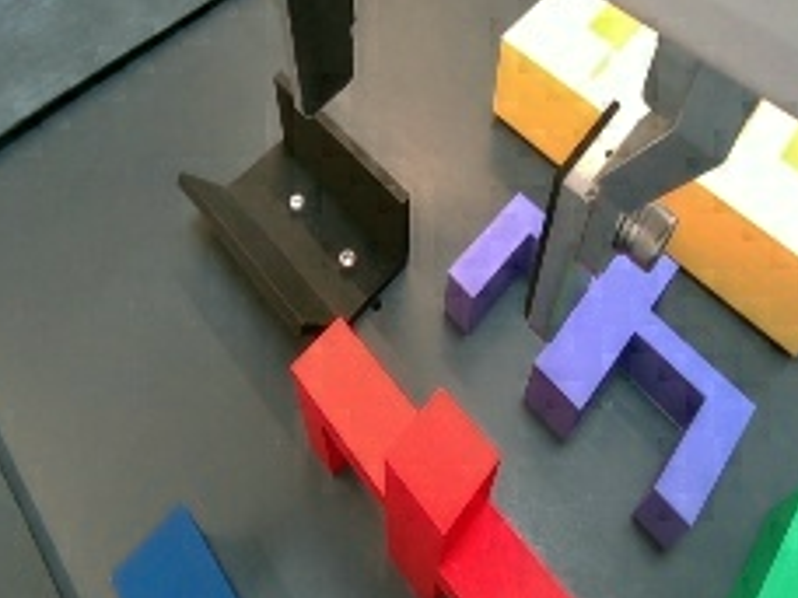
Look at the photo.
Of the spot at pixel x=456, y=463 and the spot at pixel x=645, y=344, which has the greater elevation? the spot at pixel x=456, y=463
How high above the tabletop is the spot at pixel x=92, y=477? 0.0in
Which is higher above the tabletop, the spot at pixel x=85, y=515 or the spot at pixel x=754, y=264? the spot at pixel x=754, y=264
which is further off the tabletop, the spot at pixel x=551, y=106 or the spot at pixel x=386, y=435 the spot at pixel x=386, y=435
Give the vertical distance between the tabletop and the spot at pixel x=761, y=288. 1.1in
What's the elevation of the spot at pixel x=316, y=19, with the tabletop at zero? 7.8in
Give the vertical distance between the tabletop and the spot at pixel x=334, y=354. 2.6in
